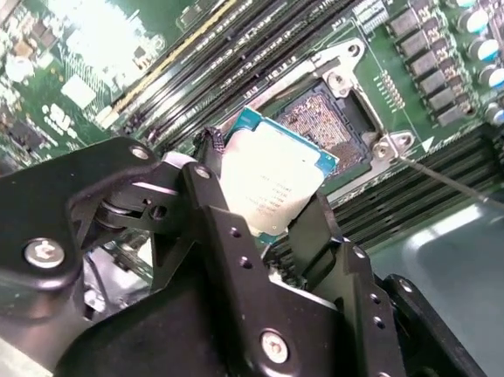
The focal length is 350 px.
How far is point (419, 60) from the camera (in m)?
0.153
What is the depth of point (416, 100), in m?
0.170
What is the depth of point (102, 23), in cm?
15.4
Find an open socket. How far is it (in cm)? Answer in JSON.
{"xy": [328, 117], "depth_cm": 17.3}
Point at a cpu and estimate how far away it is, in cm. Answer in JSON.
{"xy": [278, 179], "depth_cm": 14.9}
